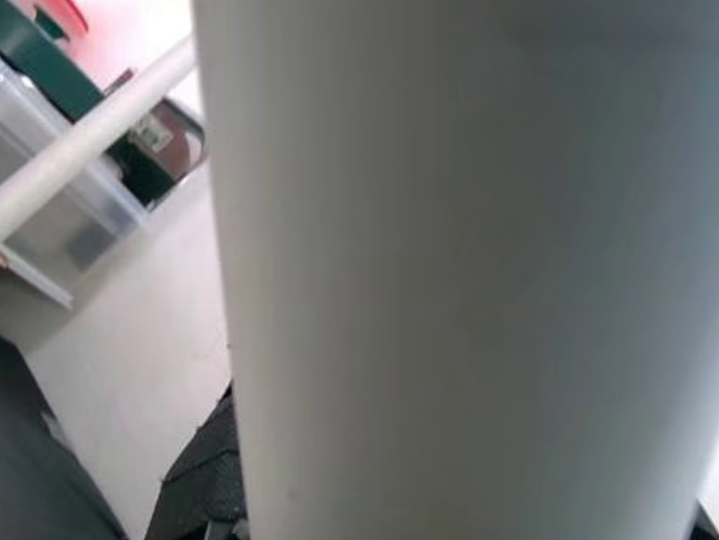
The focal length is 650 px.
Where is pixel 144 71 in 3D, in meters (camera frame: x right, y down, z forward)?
(-0.185, -0.171, 0.561)

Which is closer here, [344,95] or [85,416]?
[344,95]

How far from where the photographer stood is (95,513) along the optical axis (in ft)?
1.98

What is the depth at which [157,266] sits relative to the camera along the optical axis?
0.77 meters

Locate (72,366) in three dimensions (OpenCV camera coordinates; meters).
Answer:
(-0.323, 0.109, 0.729)

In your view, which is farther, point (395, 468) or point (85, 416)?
point (85, 416)

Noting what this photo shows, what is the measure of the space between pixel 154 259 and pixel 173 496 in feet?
2.42

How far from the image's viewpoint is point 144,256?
0.78m

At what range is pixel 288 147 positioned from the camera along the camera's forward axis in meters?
0.04

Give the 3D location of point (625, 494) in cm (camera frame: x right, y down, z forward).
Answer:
(2.1, 1.8, 5.1)

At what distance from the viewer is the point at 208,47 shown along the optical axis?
4.7 cm

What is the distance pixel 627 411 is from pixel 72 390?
2.483 feet

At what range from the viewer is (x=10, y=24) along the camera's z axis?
64.8 centimetres

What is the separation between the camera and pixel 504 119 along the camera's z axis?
39 millimetres

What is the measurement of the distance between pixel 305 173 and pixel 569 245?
1.8 cm

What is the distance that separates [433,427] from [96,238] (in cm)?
81.0

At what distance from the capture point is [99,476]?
2.159 feet

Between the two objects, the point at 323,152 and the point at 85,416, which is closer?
the point at 323,152

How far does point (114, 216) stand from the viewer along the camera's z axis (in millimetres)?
783

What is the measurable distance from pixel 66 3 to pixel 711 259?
3.762 feet

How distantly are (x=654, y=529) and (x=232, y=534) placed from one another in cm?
3.9
